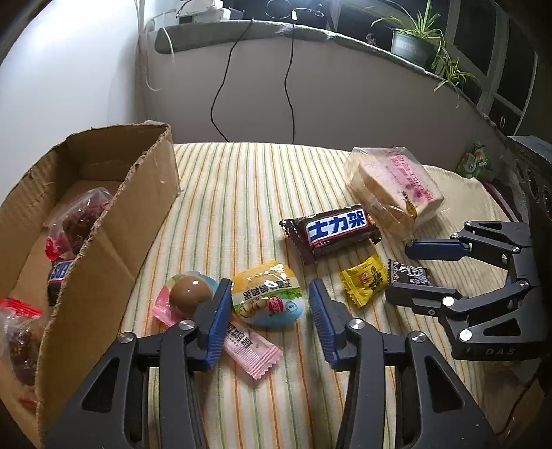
Query: The pink wrapped bar at pixel (251, 349) and the yellow-and-blue egg-shaped snack pack at pixel (267, 298): distance in centimetres? Return JSON.
Result: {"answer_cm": 3.1}
Query: I want to know how far the brown egg pack at pixel (188, 293) is from the camera. Use centimetres. Return JSON.
Result: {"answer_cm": 11.0}
Query: Report the depth value at the cardboard box at pixel (113, 221). Use centimetres. Return JSON.
Result: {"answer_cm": 8.5}
Query: Tell me how far into the scene the pink wrapped bar at pixel (251, 349) sits, measured from the camera. Use centimetres. Return JSON.
Result: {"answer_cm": 10.3}
